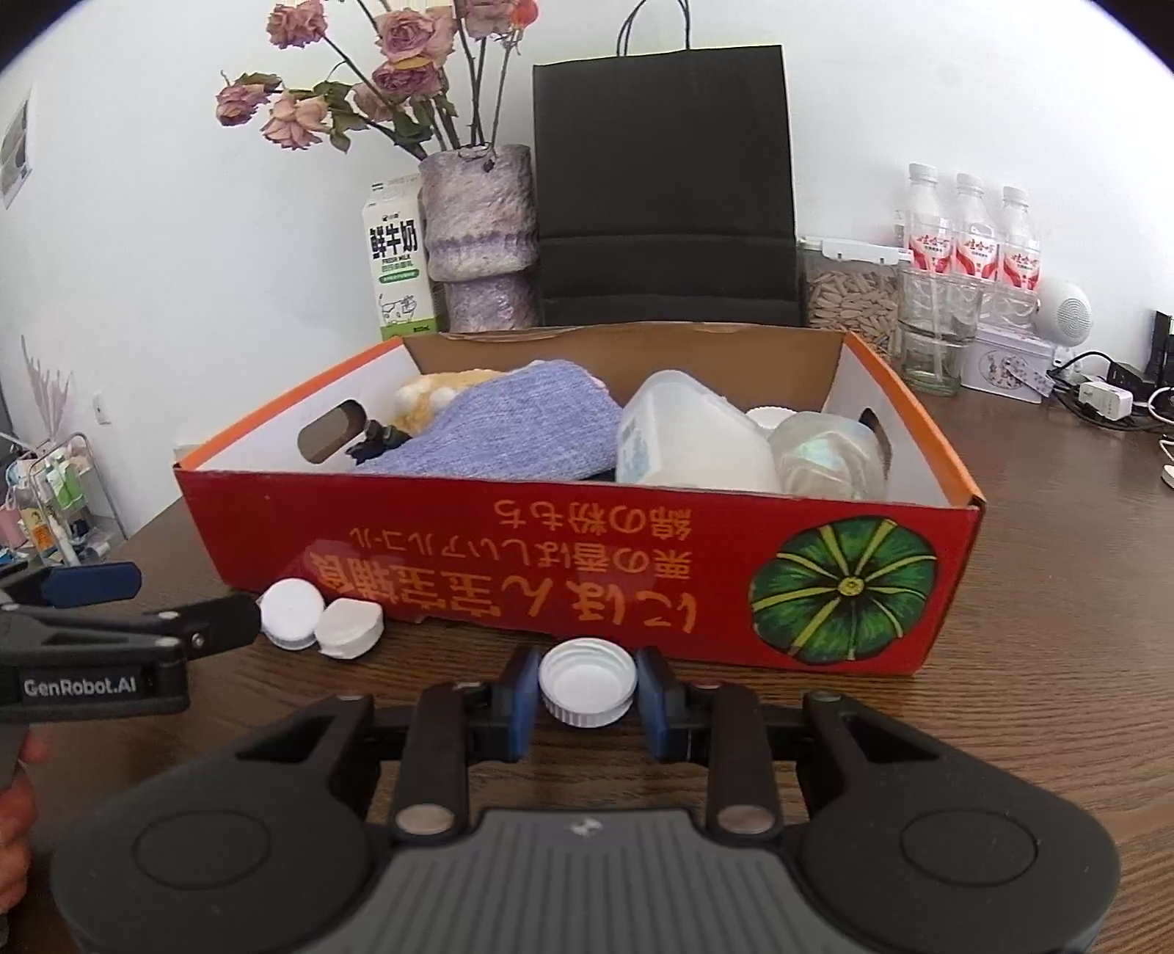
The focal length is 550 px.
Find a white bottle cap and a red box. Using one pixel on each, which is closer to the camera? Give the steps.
White bottle cap: at (588, 681), depth ~ 12.9 cm
Red box: at (558, 566), depth ~ 17.2 cm
Comparison: 12.9 < 17.2
Closer to the camera: white bottle cap
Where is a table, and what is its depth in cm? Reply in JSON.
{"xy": [1028, 588], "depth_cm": 19.4}
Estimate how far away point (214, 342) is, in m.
0.81
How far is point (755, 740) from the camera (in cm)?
7.4
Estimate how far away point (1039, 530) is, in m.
0.23
